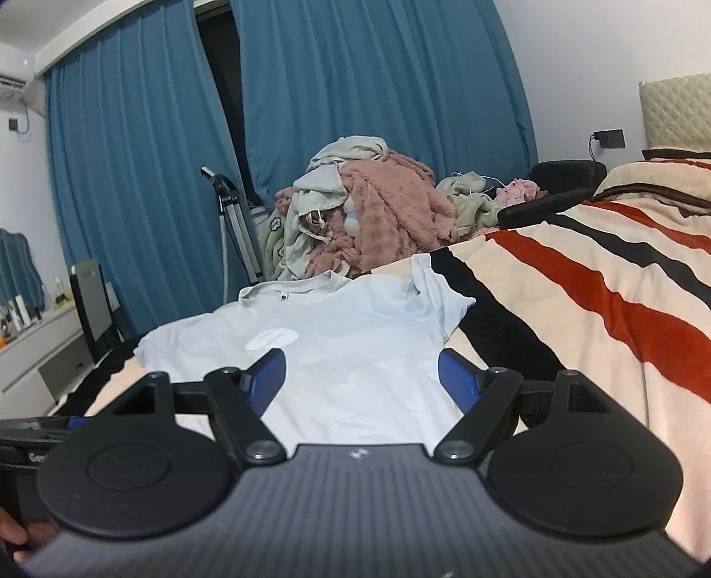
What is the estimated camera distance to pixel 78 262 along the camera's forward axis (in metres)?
1.518

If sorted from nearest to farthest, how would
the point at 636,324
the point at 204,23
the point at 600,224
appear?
the point at 636,324, the point at 600,224, the point at 204,23

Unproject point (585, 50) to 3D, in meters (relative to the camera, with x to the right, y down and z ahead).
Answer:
(1.063, -1.072, 1.020)

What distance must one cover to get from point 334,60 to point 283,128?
1.600 ft

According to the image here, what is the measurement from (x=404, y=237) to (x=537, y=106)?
1.301 meters

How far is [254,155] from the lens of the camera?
1.590 m

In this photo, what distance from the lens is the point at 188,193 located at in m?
1.572

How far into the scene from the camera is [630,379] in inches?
10.85

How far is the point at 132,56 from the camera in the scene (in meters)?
1.294

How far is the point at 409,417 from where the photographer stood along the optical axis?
13.56 inches

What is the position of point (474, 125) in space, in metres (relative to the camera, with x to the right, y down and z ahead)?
(0.660, -0.875, 1.713)

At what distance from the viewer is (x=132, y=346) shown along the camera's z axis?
66.7 cm

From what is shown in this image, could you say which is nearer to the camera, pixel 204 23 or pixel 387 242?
pixel 387 242

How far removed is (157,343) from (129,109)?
1619mm

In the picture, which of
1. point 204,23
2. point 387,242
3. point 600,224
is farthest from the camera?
point 204,23

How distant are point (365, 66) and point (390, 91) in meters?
0.202

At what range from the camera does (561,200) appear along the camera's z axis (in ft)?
3.571

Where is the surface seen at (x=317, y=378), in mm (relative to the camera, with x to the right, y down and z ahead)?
(-60, 141, 435)

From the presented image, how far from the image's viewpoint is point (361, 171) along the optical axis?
1.235 meters

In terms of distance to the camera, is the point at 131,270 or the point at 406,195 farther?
the point at 131,270

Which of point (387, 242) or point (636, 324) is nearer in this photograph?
point (636, 324)

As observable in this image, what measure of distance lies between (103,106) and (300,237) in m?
1.570

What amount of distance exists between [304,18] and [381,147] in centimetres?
96.9
